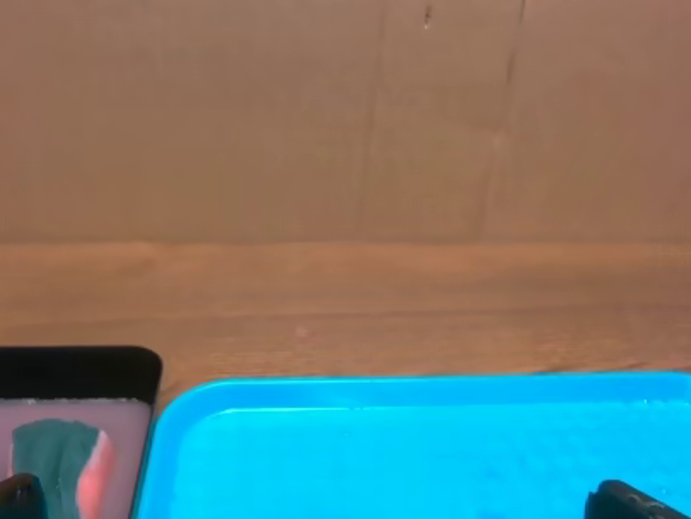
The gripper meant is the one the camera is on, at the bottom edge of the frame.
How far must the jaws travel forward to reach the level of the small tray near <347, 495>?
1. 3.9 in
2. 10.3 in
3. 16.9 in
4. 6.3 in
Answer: 4
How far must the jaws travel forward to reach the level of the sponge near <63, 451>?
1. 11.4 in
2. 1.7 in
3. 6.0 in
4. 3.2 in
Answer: 3
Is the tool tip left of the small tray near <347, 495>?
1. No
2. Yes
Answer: 2
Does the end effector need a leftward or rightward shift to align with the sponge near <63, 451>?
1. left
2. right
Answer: 1
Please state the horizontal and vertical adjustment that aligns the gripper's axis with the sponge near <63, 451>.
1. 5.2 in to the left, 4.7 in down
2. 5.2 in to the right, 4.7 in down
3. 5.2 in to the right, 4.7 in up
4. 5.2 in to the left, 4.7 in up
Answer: 1
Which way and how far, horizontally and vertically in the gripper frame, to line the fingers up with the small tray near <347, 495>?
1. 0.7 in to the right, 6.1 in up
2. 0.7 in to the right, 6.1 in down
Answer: 2
